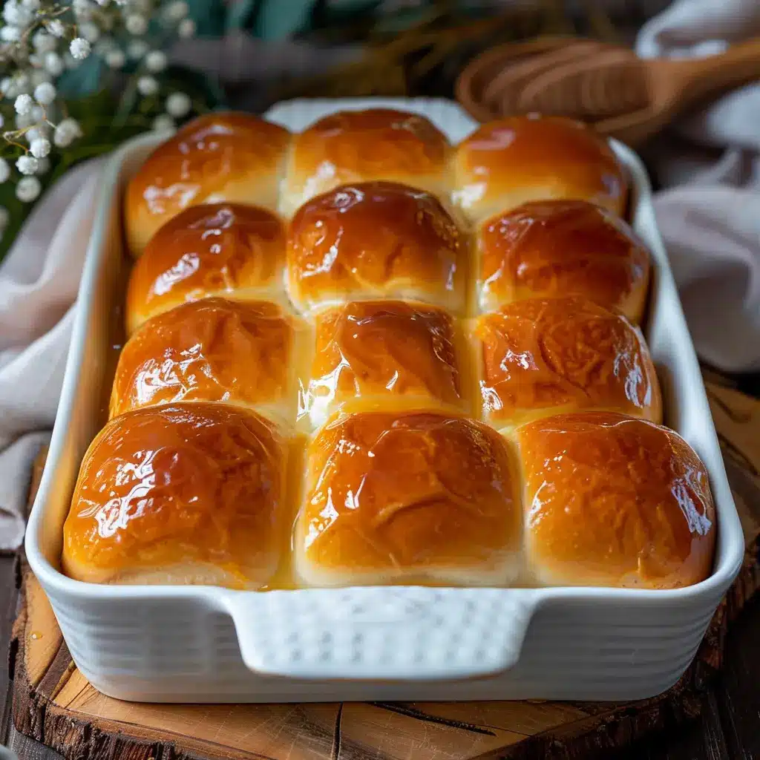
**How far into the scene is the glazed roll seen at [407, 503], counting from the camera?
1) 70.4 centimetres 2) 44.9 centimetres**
2) 44.9 centimetres

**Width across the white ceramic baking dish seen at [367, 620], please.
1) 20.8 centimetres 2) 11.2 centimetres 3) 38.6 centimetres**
1) 20.8 centimetres

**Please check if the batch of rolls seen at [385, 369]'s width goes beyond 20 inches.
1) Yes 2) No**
2) No

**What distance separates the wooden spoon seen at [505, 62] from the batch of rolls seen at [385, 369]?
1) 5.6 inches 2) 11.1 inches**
2) 11.1 inches

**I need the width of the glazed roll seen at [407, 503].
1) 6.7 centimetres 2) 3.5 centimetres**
1) 6.7 centimetres

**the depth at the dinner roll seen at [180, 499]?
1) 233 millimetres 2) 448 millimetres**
2) 448 millimetres

